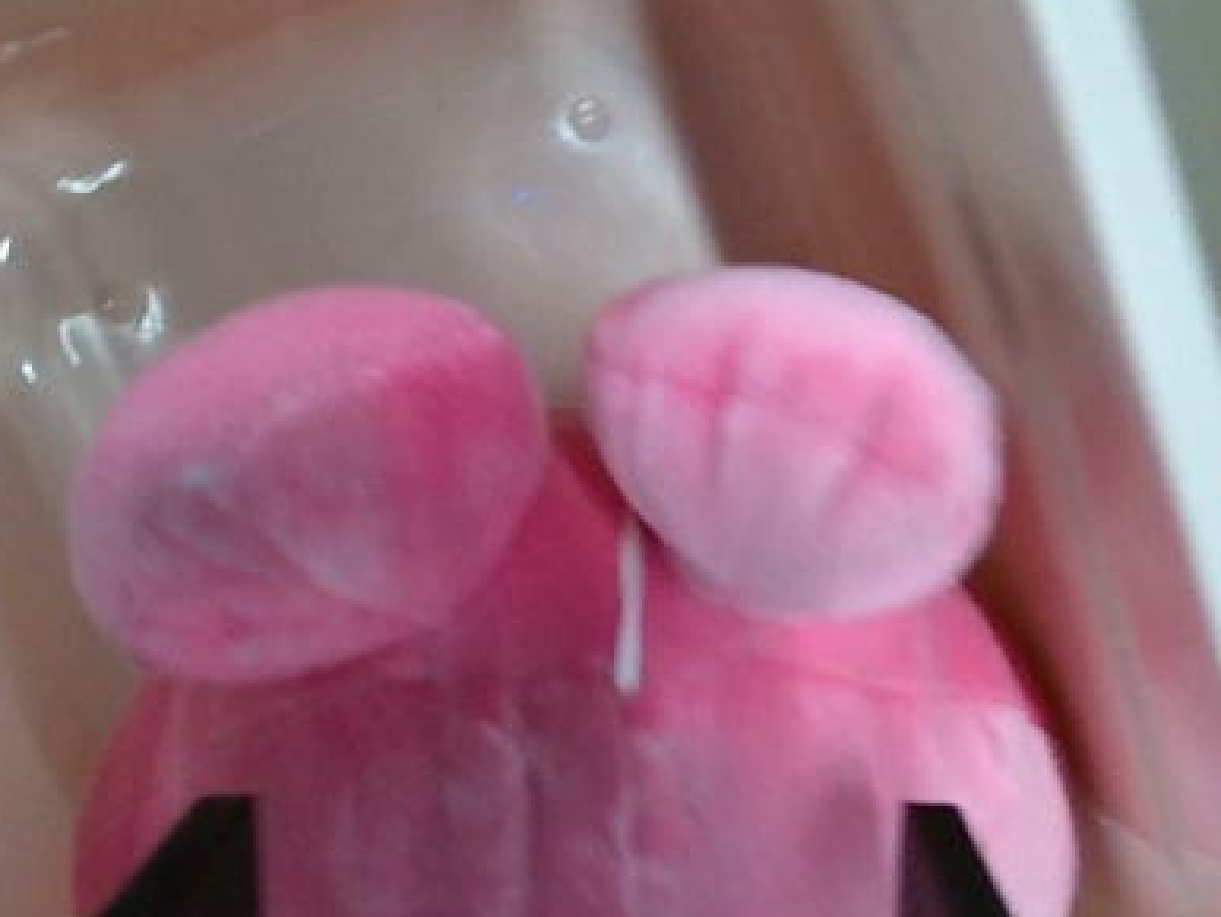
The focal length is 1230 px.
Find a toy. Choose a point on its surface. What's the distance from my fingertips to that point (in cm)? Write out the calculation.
Where the fingertips would meet: at (591, 845), depth ~ 16.4 cm
Toy: at (583, 703), depth ~ 17.5 cm
Ahead = object depth - fingertip depth = 17.5 - 16.4 = 1.1 cm
Right of the fingertips ~ -0.2 cm
Down from the fingertips ~ -1.6 cm
Distance = sqrt(ahead**2 + right**2 + down**2) = sqrt(1.1**2 + (-0.2)**2 + (-1.6)**2) = 2.0 cm
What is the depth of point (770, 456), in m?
0.169
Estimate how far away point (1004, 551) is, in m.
0.268
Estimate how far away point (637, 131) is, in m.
0.275
